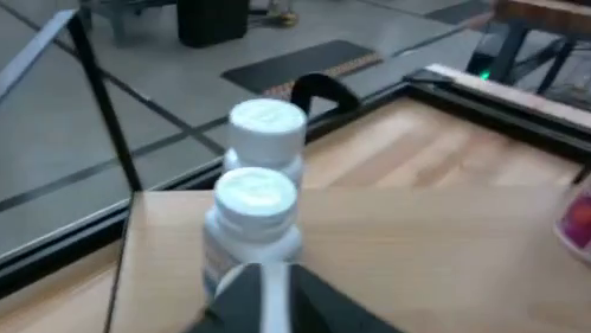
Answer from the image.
the white cap at column 255, row 191 width across (centimetres):
3.9
the white bottle at column 268, row 120 or the white cap at column 255, row 191 farther away:
white bottle
